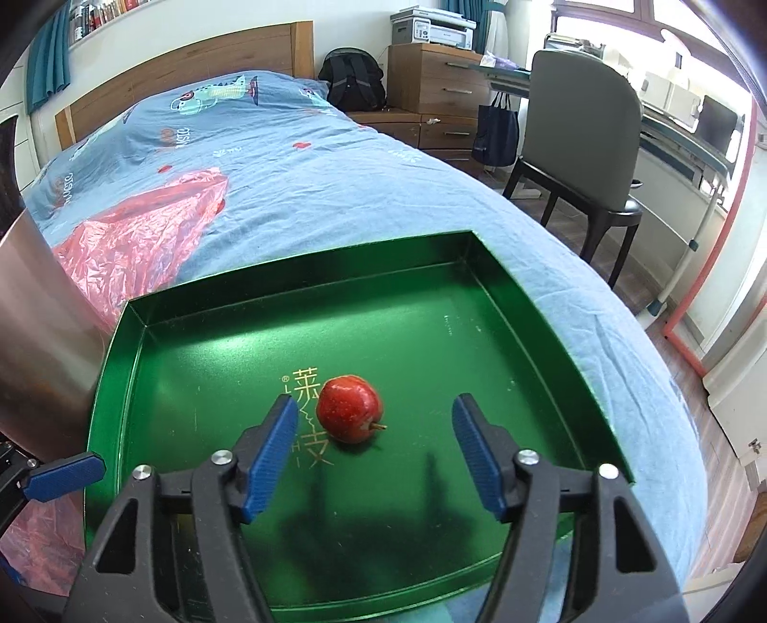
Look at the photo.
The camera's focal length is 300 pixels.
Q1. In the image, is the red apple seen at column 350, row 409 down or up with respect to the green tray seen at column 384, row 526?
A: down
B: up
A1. B: up

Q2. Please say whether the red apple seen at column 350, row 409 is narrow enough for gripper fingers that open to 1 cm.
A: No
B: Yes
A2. A: No

